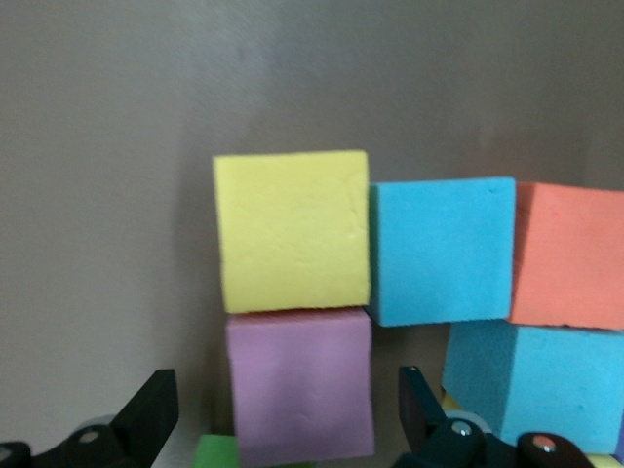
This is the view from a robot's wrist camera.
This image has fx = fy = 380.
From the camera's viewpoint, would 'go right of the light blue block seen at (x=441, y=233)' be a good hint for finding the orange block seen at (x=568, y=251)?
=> Yes
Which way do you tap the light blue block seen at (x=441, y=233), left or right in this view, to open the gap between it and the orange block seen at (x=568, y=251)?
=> Left
